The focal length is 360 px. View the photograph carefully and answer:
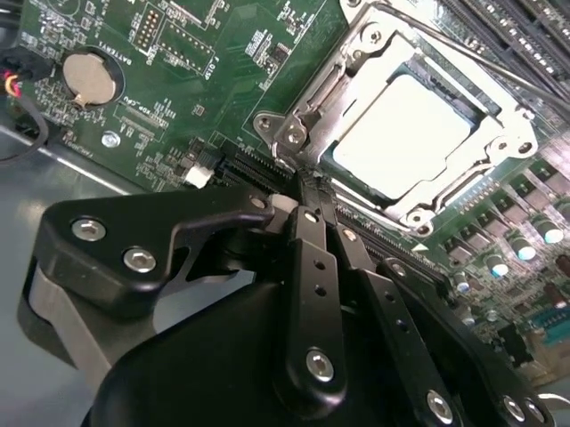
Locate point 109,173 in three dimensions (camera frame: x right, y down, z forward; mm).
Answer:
(-82, -18, 165)

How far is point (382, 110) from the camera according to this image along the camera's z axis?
133mm

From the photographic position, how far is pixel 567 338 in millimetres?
199

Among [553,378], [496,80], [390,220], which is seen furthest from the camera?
[553,378]

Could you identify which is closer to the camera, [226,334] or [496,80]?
[226,334]

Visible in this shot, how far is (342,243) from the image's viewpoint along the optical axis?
0.12 m

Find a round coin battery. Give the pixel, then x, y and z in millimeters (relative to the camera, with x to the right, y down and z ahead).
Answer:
(90,75), at (-74, -53, 134)

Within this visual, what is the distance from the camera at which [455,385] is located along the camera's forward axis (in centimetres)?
8.7

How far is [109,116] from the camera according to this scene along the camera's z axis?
0.494ft

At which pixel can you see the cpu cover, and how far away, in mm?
(499, 110), 138 mm

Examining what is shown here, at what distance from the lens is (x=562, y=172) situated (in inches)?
5.99

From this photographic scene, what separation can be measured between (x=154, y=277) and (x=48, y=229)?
22mm

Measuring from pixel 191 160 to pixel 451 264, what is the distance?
0.14 metres

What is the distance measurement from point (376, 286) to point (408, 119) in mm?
72

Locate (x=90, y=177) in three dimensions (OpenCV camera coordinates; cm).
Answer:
(-8.8, -1.6, 16.0)

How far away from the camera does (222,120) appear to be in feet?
0.49

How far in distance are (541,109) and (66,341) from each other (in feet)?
0.56

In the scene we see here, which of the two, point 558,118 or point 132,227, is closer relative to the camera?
point 132,227

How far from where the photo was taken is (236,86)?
0.14 meters
